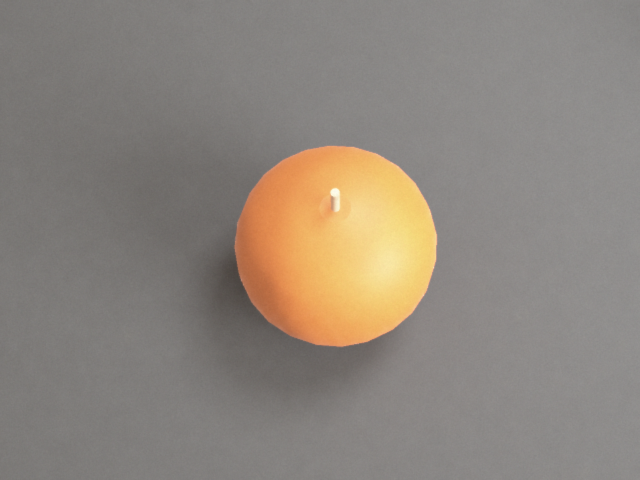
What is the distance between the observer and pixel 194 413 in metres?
0.29

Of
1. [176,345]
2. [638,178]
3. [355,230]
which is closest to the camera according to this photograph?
[355,230]

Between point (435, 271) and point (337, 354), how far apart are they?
0.04 metres

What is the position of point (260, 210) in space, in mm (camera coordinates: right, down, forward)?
(-18, -9, 264)

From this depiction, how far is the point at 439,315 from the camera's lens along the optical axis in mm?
303

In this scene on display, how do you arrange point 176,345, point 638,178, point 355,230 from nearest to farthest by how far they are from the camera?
1. point 355,230
2. point 176,345
3. point 638,178

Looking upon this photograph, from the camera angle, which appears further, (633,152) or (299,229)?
(633,152)

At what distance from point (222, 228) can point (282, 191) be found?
0.199 feet

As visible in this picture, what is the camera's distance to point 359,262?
0.831 ft

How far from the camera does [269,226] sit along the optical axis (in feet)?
0.85

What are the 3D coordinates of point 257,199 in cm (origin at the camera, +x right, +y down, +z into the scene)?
(-1.9, -1.2, 26.8)

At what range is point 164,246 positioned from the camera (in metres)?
0.32

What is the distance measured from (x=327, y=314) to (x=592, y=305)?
3.97 inches

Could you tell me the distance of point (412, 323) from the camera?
0.30 metres

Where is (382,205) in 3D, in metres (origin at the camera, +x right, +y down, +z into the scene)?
(0.018, -0.010, 0.258)

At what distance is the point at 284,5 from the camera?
0.35 m

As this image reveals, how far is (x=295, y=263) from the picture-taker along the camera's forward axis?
255 millimetres

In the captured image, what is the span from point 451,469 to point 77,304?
137 mm

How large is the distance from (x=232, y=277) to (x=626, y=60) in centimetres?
17.0

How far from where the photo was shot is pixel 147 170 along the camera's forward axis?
32.7 cm

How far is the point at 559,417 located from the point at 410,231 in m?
0.08

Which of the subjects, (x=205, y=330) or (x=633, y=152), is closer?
(x=205, y=330)
